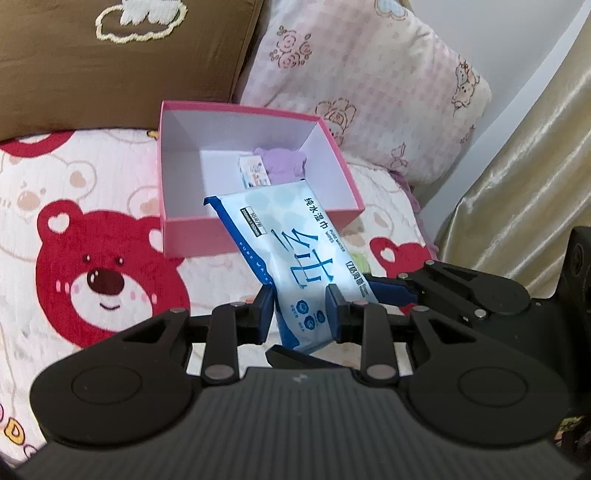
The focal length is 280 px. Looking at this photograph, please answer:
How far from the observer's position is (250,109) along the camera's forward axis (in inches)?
16.13

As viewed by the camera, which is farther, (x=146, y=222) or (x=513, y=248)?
(x=513, y=248)

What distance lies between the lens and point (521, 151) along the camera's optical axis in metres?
0.573

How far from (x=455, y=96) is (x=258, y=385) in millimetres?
695

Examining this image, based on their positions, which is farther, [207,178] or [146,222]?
[207,178]

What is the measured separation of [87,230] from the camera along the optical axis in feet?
0.991

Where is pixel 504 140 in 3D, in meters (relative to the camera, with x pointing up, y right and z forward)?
(0.320, 0.755, 0.763)

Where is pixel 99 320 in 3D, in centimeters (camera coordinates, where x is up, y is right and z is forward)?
(-11.3, -24.3, 25.7)

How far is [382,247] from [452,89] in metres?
0.406

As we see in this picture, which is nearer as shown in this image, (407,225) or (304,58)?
(304,58)

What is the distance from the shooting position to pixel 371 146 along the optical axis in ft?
1.979

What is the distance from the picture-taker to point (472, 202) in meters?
0.710

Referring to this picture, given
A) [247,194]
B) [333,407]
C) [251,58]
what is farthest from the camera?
[251,58]

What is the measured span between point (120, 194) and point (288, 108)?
0.335 metres

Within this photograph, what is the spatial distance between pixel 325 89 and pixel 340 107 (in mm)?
57

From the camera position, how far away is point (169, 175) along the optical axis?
1.323 ft

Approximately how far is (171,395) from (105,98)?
0.472 m

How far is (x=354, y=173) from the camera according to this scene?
608 millimetres

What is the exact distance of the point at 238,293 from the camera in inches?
14.47

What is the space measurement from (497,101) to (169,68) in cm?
99.7

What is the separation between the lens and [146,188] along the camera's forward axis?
1.234 ft

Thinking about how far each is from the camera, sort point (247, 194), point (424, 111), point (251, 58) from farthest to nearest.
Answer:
point (424, 111)
point (251, 58)
point (247, 194)

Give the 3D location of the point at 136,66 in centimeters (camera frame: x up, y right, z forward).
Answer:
(25.0, -25.1, 31.6)
